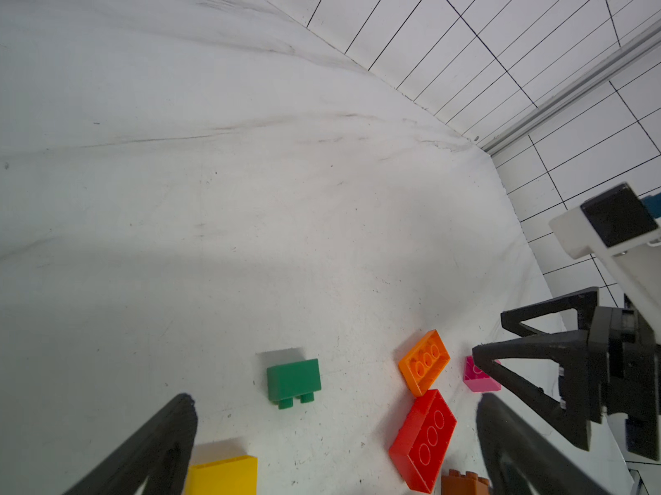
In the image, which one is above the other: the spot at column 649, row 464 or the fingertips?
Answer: the fingertips
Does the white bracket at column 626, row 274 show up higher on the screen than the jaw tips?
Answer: yes
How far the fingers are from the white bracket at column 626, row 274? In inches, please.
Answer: 8.0 inches
